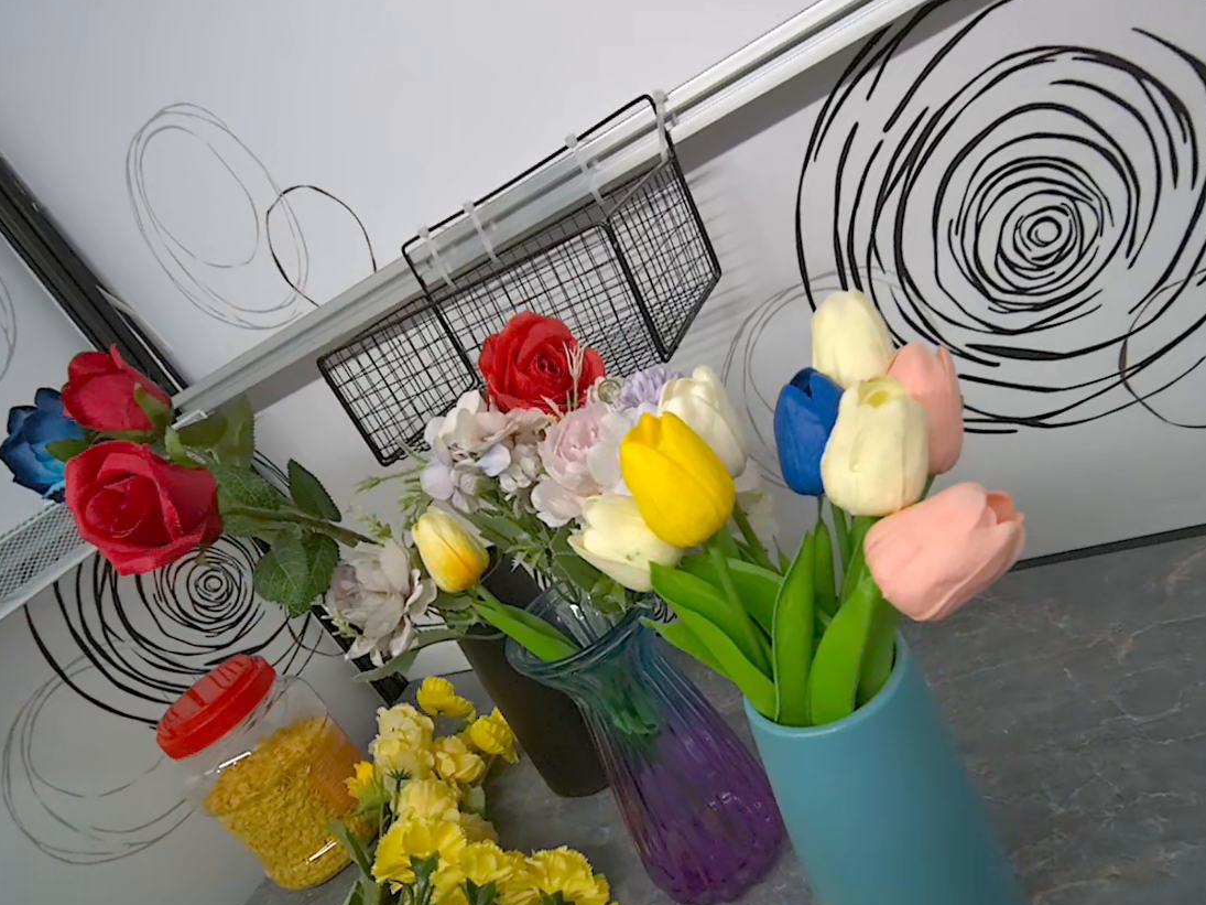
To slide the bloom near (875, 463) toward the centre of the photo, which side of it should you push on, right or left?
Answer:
right
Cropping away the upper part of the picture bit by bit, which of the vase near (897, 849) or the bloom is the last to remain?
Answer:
the vase
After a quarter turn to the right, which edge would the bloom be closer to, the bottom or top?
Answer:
bottom
